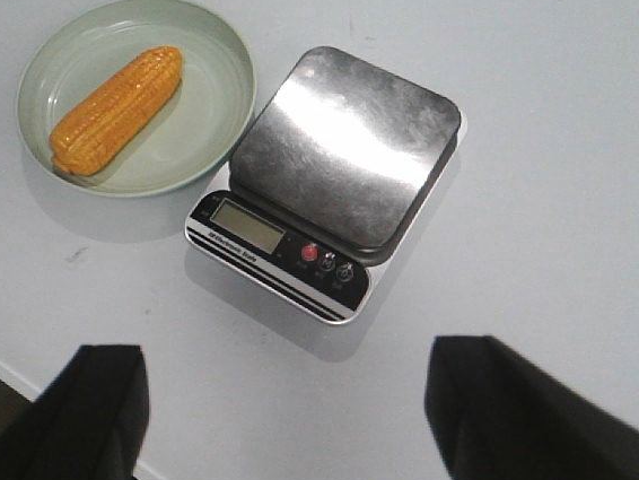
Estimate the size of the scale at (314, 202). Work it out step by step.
Real span ≈ 19.5 cm
Endpoints: (262, 286), (386, 72)
Span in pixels = √((386 − 262)² + (286 − 72)²) = 247 px
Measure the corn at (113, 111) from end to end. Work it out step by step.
Real span ≈ 13.4 cm
Endpoints: (58, 167), (176, 49)
Span in pixels = √((176 − 58)² + (167 − 49)²) = 167 px
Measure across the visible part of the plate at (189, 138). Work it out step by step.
Real span ≈ 19.5 cm
Endpoints: (18, 97), (254, 97)
Span in pixels = 254 − 18 = 236 px
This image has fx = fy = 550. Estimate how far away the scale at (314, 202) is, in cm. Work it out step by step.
Depth = focal length × real span ÷ span in pixels = 550 × 19.5 ÷ 247 = 43.4 cm
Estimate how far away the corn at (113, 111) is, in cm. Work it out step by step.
Depth = focal length × real span ÷ span in pixels = 550 × 13.4 ÷ 167 = 44.1 cm
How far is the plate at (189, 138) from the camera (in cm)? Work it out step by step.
Depth = focal length × real span ÷ span in pixels = 550 × 19.5 ÷ 236 = 45.4 cm
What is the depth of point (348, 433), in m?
0.369
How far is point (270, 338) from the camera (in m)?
0.396
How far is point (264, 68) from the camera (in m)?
0.493
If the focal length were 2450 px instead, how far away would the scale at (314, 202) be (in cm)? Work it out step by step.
Depth = focal length × real span ÷ span in pixels = 2450 × 19.5 ÷ 247 = 193.4 cm
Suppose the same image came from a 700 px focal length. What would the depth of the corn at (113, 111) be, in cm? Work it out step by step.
Depth = focal length × real span ÷ span in pixels = 700 × 13.4 ÷ 167 = 56.2 cm
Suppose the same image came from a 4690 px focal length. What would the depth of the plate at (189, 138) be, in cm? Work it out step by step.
Depth = focal length × real span ÷ span in pixels = 4690 × 19.5 ÷ 236 = 387.5 cm
